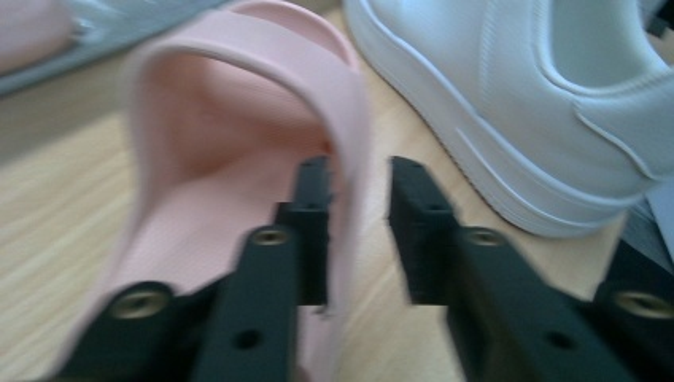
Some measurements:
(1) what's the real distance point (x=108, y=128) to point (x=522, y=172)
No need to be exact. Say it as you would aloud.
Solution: Twenty-two centimetres.
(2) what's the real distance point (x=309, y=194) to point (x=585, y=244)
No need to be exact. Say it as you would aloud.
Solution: Nineteen centimetres.
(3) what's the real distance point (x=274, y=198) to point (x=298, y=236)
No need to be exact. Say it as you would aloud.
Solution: Ten centimetres.
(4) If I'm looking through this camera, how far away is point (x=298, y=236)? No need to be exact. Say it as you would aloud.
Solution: Eight centimetres.
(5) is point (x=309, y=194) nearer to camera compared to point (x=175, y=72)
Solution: Yes.
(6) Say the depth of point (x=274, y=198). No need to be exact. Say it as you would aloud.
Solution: Seventeen centimetres.
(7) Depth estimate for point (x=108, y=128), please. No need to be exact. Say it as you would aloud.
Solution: Nineteen centimetres.
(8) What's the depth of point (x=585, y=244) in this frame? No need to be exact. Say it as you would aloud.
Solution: Twenty centimetres.
